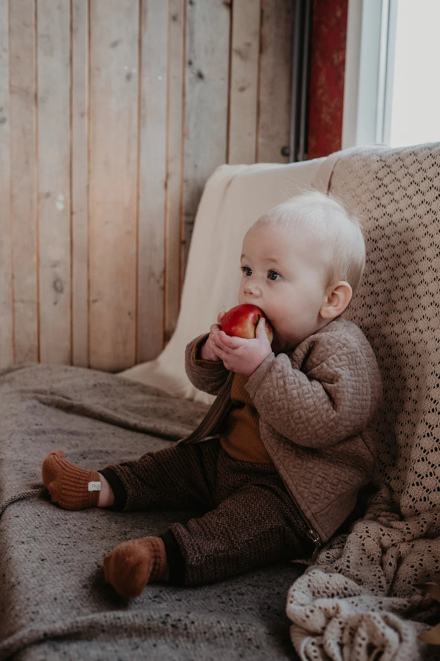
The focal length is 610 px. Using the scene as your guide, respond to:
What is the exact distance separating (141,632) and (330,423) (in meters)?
0.39

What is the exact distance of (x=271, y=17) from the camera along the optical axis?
2.25 m

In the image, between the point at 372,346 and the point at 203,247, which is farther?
the point at 203,247

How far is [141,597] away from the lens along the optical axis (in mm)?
786

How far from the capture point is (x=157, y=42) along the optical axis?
2152 mm

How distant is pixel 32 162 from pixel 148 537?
1.61 meters

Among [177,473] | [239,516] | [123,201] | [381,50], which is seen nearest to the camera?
[239,516]

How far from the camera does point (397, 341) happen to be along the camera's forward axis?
3.63ft

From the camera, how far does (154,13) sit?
2.13m

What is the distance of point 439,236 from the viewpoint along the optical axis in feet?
3.46

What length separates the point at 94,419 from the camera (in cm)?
161

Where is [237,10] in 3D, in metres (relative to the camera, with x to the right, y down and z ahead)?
(0.06, -1.16, 2.21)

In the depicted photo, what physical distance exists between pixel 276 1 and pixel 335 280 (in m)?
1.66

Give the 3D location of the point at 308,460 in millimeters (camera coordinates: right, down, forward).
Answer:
(141, 207, 967)

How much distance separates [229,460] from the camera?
1.07 m

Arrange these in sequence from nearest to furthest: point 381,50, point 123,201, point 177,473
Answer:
point 177,473, point 381,50, point 123,201

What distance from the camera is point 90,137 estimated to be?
7.01 ft

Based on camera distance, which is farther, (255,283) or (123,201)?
(123,201)

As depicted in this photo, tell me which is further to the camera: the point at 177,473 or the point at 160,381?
the point at 160,381

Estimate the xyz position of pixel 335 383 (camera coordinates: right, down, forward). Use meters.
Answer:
(0.18, 0.08, 0.93)

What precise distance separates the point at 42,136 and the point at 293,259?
1.41 meters

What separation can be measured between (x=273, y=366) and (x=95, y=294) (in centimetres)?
141

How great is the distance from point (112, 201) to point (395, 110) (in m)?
1.01
